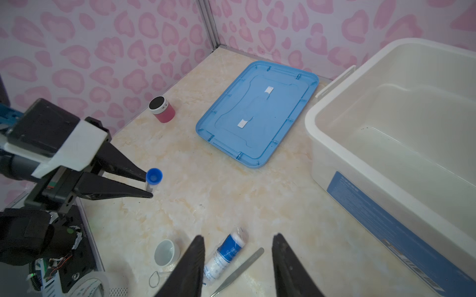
Swinging the camera to the right, is the white bin located at (335, 144) lost from view earlier or later than the middle of the current shot?
Answer:
later
If the robot's rightward approach in the camera view was meant to end in line with the blue lid located at (257, 115), which error did it make, overshot or stopped short?
Answer:
stopped short
